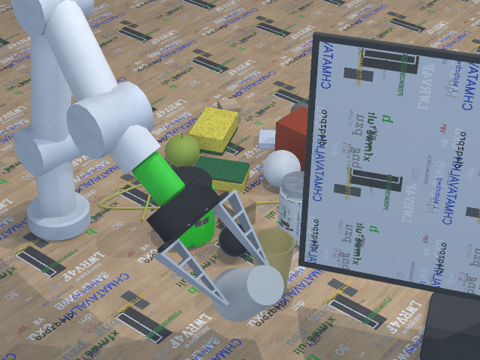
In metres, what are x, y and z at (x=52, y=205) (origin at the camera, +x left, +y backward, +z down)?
(0.305, -1.547, 0.042)

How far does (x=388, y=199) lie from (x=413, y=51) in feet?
0.742

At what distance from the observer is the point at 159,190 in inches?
49.43

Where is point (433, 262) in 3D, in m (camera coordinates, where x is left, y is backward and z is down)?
(-0.273, -1.336, 0.117)

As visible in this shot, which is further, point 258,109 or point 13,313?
point 258,109

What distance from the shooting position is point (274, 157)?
1.667 meters

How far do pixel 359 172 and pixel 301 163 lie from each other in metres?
0.435

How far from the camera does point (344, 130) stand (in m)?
1.257

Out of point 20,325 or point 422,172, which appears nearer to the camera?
point 422,172

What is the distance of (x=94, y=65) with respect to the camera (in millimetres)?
1268

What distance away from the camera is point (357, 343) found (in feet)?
4.528

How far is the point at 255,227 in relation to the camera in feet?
5.258

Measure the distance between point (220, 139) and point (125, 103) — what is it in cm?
52.9

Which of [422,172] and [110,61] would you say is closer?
[422,172]

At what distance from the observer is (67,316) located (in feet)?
4.653

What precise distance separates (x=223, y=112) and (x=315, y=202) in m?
0.544

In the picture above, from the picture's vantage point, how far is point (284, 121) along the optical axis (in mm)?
1717
